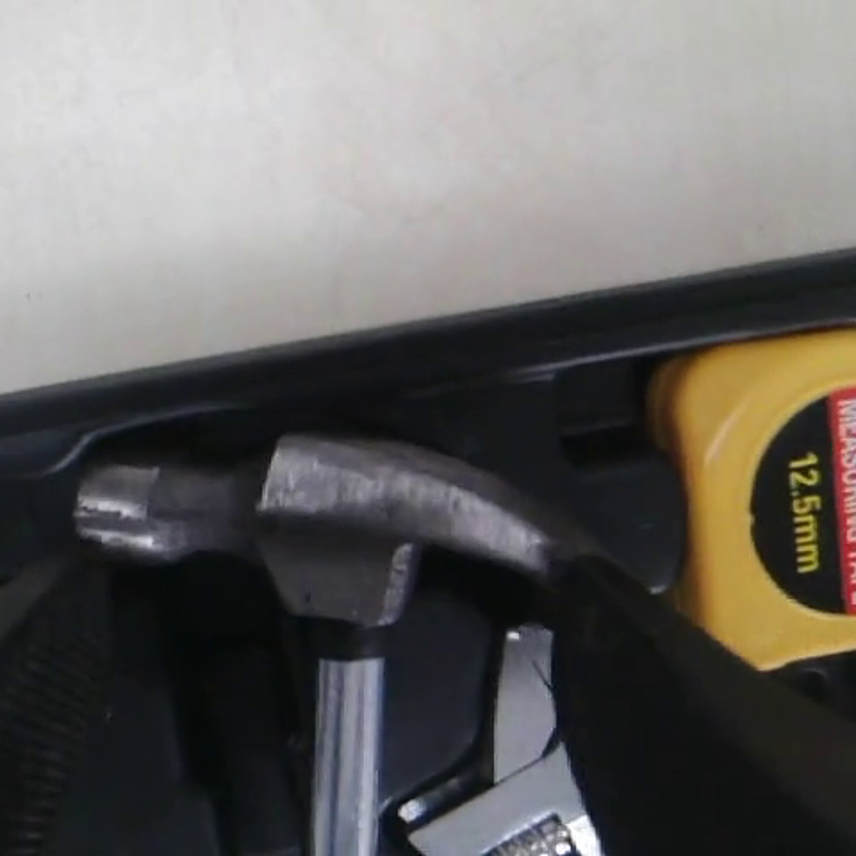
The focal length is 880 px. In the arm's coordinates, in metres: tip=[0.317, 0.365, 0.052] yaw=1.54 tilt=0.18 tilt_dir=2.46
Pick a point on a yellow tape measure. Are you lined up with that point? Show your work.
Yellow tape measure: pixel (798, 480)
Where the gripper would land: (309, 584)
Gap right in the picture ≈ 0.087 m
Gap up in the picture ≈ 0.013 m
Picture right, in the arm's axes = (cos(yaw), sin(yaw)) = (cos(1.54), sin(1.54)) = (0.031, 1.000)
Picture up, in the arm's axes = (-sin(yaw), cos(yaw)) = (-1.000, 0.031)
Move = gap right · picture right + gap up · picture up = 0.087 · (0.031, 1.000) + 0.013 · (-1.000, 0.031) = (-0.010, 0.087) m
Goal = tip + move = (0.317, 0.365) + (-0.010, 0.087) = (0.307, 0.452) m
Length of the move = √((-0.010)² + 0.087²) = 0.088 m
Lined up (within 0.02 m)? 0.088 ≥ 0.02, so no
